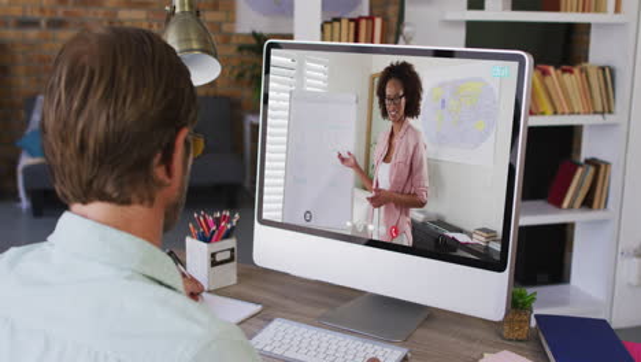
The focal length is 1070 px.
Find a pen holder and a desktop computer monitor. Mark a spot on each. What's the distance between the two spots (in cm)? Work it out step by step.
Pen holder: at (211, 262), depth ≈ 219.9 cm
Desktop computer monitor: at (393, 170), depth ≈ 199.8 cm
Difference across the image ≈ 40.6 cm
Depth difference = 219.9 - 199.8 = 20.1 cm
Distance = √(difference across the image² + depth difference²) = √(40.6² + 20.1²) = 45.3 cm
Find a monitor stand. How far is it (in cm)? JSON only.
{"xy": [377, 317], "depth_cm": 204.9}
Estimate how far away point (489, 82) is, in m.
1.91
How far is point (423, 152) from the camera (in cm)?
197.3
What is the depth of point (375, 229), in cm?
203.3
